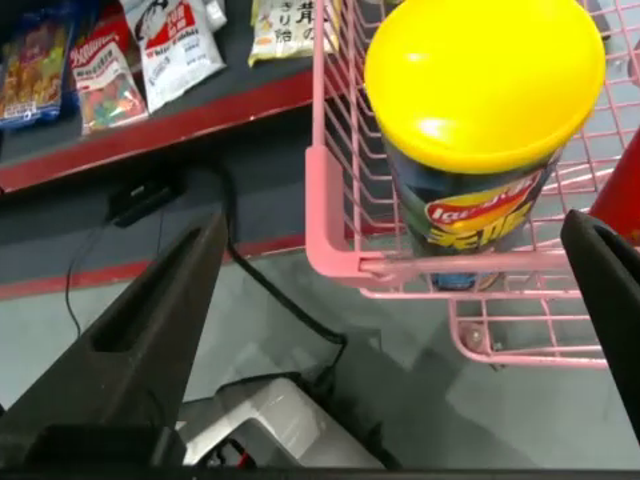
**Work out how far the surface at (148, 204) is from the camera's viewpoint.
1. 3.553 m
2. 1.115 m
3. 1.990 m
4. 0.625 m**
2

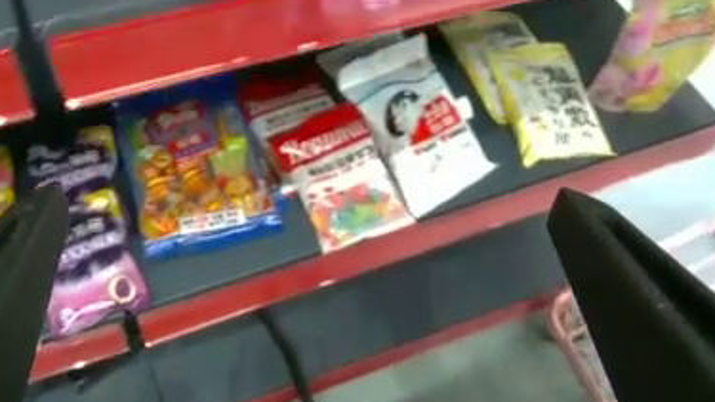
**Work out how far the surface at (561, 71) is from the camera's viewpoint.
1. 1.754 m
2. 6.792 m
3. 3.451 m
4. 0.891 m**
4

